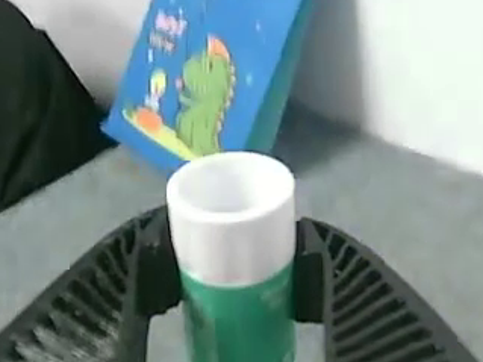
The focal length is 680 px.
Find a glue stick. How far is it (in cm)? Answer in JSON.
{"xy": [230, 335], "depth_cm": 11.7}
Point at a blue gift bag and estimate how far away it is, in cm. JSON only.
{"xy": [226, 26], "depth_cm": 60.4}
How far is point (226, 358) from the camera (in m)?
0.12
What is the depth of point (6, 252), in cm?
57.9
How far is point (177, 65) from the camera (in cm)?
64.0
